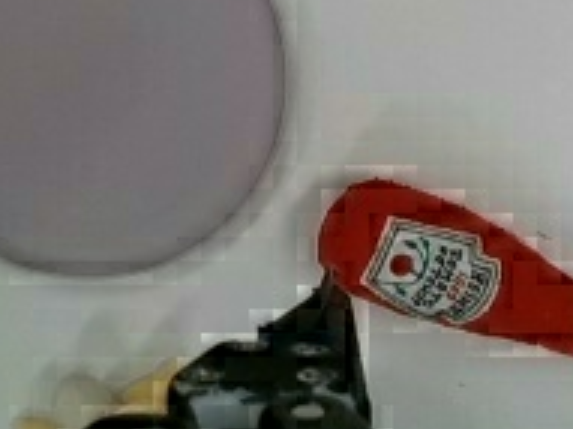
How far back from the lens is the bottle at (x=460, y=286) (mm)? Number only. 546
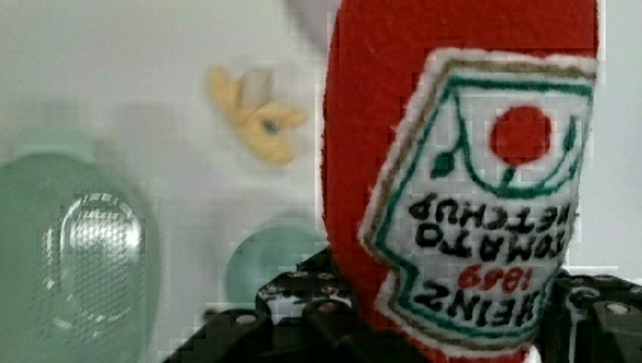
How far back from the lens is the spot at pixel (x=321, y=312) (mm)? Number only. 108
